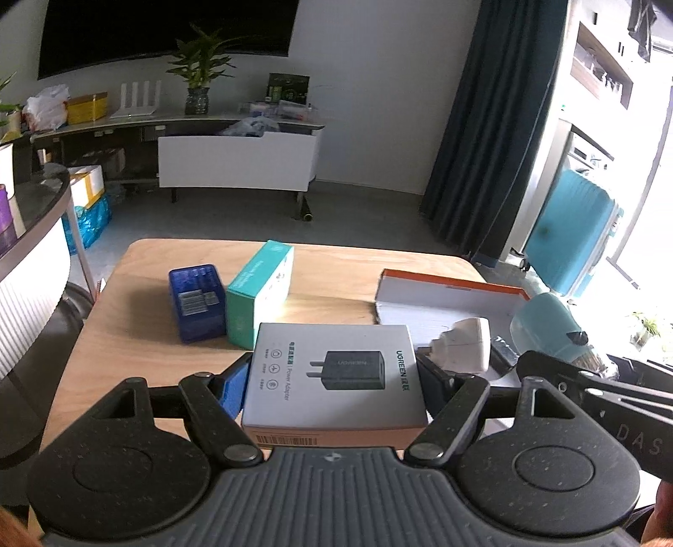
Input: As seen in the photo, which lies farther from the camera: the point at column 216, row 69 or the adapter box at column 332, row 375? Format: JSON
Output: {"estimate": "point at column 216, row 69"}
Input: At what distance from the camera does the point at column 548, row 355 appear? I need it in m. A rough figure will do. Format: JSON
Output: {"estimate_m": 0.13}
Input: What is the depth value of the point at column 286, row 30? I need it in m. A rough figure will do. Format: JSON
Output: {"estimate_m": 1.03}
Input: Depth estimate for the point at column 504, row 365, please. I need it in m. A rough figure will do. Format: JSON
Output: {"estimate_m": 0.31}
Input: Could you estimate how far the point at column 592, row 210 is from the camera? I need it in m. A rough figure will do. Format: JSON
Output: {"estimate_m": 0.95}
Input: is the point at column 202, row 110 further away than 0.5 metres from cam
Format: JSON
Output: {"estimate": true}
